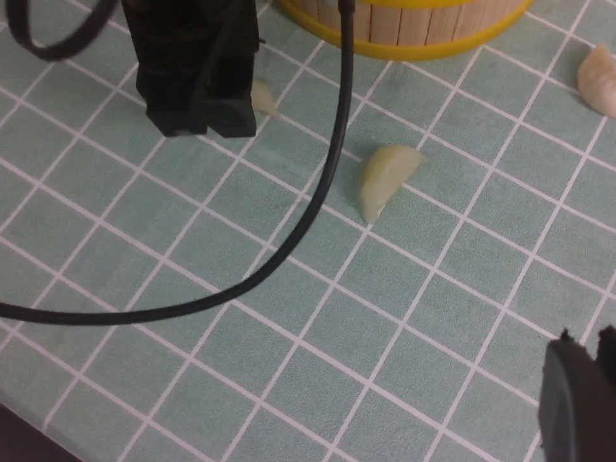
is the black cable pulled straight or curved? it's curved, bending in a big arc across the left side.
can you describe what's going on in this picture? a camera looks down at a green surface with a grid of pale lines, where a few small pale pieces are scattered about. a round yellow-rimmed container sits at the top edge, and black gripper parts and a dark cable cut across the view.
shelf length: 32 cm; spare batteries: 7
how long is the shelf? 32 cm
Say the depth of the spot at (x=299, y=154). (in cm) 38.5 cm
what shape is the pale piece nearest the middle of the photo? it's a curved half-moon shape.
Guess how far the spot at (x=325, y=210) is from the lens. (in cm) 37.1 cm
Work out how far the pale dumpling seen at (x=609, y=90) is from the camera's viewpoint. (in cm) 36.5 cm
